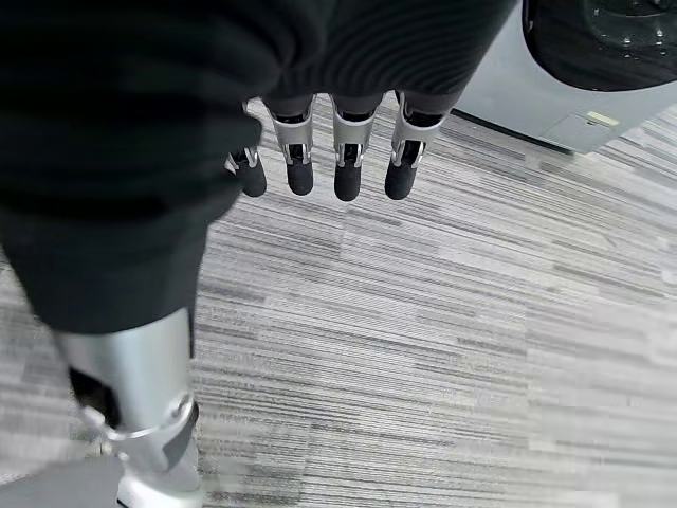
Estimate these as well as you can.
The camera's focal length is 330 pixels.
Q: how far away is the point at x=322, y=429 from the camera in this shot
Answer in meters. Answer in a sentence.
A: The distance from the camera to the point at x=322, y=429 is 0.559 m.
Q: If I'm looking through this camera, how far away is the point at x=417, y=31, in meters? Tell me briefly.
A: The depth of the point at x=417, y=31 is 0.069 m.
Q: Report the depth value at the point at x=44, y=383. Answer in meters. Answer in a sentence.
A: From where the picture was taken, the point at x=44, y=383 is about 0.484 m away.
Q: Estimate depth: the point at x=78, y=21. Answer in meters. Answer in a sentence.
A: The camera's distance to the point at x=78, y=21 comes out to 0.045 m.
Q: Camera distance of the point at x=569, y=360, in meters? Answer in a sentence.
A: The z-distance from the camera to the point at x=569, y=360 is 0.723 m.
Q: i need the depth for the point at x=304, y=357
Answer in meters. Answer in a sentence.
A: Seen from the camera, the point at x=304, y=357 lies at a depth of 0.583 m.
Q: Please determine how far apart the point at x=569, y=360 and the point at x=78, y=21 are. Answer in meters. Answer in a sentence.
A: Measured in 3D, the distance from the point at x=569, y=360 to the point at x=78, y=21 is 0.912 m.
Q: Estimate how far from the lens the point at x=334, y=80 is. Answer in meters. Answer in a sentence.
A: The camera sees the point at x=334, y=80 at a depth of 0.082 m.
